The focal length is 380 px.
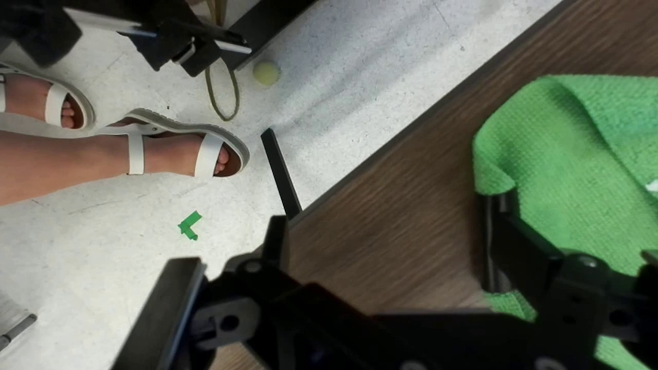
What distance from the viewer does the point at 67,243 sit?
1.076 metres

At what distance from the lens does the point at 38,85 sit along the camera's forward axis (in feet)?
2.869

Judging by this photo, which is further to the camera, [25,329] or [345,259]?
[25,329]

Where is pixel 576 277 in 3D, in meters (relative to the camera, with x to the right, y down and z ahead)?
(0.071, 0.026, 0.108)

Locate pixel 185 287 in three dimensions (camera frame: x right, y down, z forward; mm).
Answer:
(-39, 27, 102)

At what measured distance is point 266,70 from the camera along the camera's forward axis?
0.863 meters

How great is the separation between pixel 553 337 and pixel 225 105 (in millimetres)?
931

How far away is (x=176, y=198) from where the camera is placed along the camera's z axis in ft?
3.326

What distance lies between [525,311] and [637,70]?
0.373 feet

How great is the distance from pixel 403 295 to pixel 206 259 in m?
0.969

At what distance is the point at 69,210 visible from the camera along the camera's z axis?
1.041 m

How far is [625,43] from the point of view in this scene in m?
0.155

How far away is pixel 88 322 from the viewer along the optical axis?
116.0cm

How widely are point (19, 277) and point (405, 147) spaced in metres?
1.379

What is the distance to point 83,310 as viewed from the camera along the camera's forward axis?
3.761 ft

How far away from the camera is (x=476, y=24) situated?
2.609ft

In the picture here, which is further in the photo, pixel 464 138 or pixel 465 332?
pixel 464 138

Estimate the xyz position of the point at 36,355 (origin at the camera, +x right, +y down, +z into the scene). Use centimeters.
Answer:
(-94.1, 54.7, 121.6)

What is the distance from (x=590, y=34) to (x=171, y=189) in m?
1.002

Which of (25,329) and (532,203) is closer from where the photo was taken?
(532,203)

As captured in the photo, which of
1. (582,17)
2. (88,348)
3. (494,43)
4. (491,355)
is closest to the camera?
(491,355)

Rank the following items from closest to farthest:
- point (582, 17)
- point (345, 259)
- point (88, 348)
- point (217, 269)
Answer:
point (582, 17) → point (345, 259) → point (217, 269) → point (88, 348)

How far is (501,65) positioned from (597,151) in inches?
2.08
